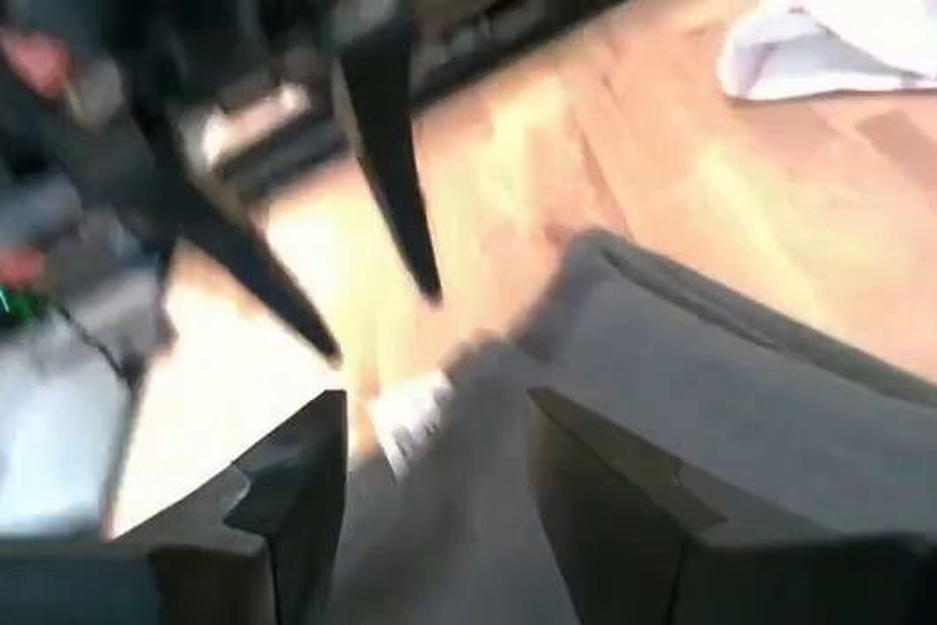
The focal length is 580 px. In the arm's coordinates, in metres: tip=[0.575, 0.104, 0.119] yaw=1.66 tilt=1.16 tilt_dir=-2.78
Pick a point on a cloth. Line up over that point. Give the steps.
Cloth: pixel (809, 47)
Where the gripper would land: (611, 588)
Gap right in the picture ≈ 0.143 m
Gap up in the picture ≈ 0.203 m
Picture right, in the arm's axes = (cos(yaw), sin(yaw)) = (cos(1.66), sin(1.66)) = (-0.089, 0.996)
Picture up, in the arm's axes = (-sin(yaw), cos(yaw)) = (-0.996, -0.089)
Move = gap right * picture right + gap up * picture up = 0.143 * (-0.089, 0.996) + 0.203 * (-0.996, -0.089) = (-0.215, 0.124) m
Goal = tip + move = (0.575, 0.104) + (-0.215, 0.124) = (0.360, 0.228) m
Distance to move = sqrt((-0.215)^2 + 0.124^2) = 0.248 m
Lined up before moving (within 0.02 m)? 0.248 >= 0.02, so no
